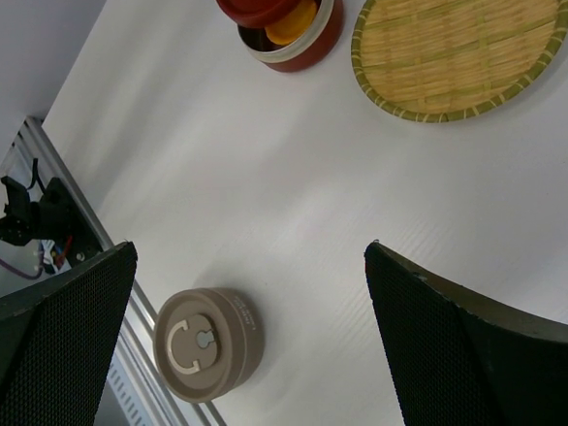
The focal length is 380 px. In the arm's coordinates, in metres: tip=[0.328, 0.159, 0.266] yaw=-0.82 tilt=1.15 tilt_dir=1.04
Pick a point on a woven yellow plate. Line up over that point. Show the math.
Woven yellow plate: pixel (455, 35)
Where the gripper would land: (392, 261)
Gap right in the picture ≈ 0.072 m
Gap up in the picture ≈ 0.205 m
Picture right, in the arm's axes = (cos(yaw), sin(yaw)) = (cos(-0.82), sin(-0.82)) = (0.682, -0.731)
Picture up, in the arm's axes = (-sin(yaw), cos(yaw)) = (0.731, 0.682)
Move = gap right · picture right + gap up · picture up = 0.072 · (0.682, -0.731) + 0.205 · (0.731, 0.682) = (0.199, 0.087) m
New position = tip + move = (0.328, 0.159) + (0.199, 0.087) = (0.527, 0.246) m
Distance to move = √(0.199² + 0.087²) = 0.217 m
Lined up before moving (within 0.02 m)? 0.217 ≥ 0.02, so no
